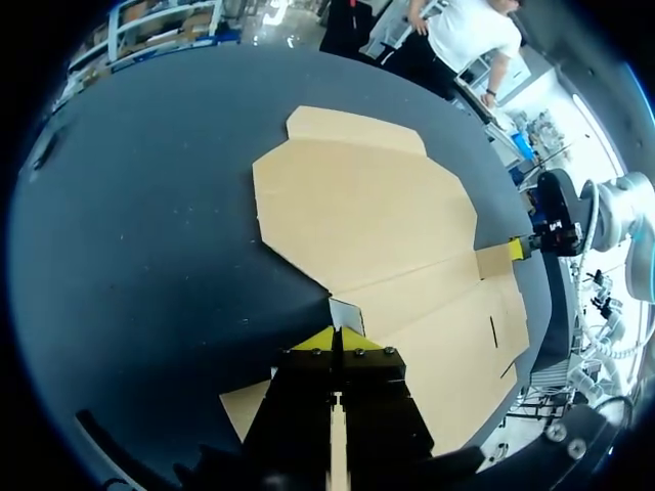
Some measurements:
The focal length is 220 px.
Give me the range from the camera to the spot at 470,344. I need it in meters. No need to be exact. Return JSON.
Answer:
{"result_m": 0.18}
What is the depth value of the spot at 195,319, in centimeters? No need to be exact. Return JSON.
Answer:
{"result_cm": 11}
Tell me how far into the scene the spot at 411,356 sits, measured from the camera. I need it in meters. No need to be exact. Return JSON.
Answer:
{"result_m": 0.15}
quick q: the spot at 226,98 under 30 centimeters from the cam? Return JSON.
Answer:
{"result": true}
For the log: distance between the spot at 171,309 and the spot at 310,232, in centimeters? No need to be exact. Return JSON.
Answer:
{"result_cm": 11}
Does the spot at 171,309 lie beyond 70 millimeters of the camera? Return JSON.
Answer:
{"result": true}
